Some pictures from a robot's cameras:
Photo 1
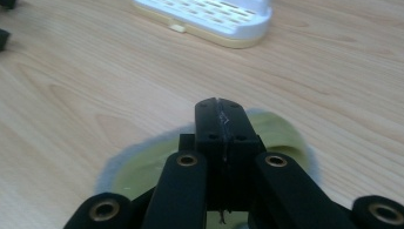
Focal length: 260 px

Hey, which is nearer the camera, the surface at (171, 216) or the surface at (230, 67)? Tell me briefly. The surface at (171, 216) is closer.
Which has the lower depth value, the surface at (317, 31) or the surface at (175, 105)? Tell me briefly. Looks like the surface at (175, 105).
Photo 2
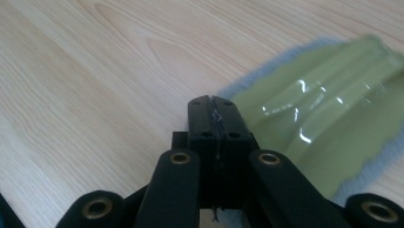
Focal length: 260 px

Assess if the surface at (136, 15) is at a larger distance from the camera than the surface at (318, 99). yes
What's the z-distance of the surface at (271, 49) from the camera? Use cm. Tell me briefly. About 18.6 cm from the camera.
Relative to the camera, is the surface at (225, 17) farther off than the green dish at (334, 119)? yes
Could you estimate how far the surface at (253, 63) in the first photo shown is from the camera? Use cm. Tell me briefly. Looks like 24.7 cm.
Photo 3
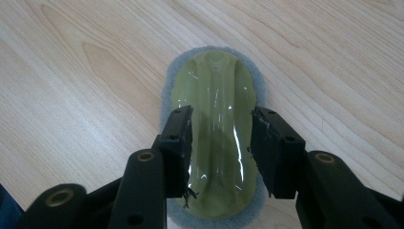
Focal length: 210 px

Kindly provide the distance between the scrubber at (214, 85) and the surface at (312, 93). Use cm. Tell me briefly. Somewhere around 9.8 cm.
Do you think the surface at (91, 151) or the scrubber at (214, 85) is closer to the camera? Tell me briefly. Looks like the scrubber at (214, 85).
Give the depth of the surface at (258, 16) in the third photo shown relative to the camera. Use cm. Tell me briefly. Around 19.3 cm.
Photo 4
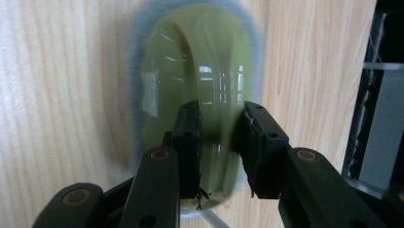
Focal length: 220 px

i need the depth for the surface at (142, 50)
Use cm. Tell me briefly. It's roughly 14.6 cm from the lens.
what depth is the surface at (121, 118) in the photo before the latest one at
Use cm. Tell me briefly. The depth is 17.5 cm.
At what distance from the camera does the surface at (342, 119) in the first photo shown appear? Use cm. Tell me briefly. About 21.2 cm from the camera.
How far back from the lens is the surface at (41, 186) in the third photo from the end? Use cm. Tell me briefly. That's 12.7 cm.
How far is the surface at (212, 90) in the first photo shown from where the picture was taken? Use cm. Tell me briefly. Roughly 22.4 cm from the viewpoint.
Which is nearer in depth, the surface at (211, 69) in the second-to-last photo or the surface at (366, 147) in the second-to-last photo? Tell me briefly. Going with the surface at (211, 69) in the second-to-last photo.
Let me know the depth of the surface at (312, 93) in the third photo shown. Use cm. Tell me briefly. The camera is 18.0 cm from the surface at (312, 93) in the third photo shown.
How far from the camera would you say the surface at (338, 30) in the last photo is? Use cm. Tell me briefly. About 27.1 cm.
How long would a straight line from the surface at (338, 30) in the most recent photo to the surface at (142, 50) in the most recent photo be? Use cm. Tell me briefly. Best guess: 24.8 cm.
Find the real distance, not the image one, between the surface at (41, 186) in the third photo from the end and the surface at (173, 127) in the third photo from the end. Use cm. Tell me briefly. About 7.6 cm.
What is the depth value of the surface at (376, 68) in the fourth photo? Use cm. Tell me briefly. Close to 125.1 cm.
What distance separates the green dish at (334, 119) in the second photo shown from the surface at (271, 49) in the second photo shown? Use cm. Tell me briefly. Approximately 7.0 cm.
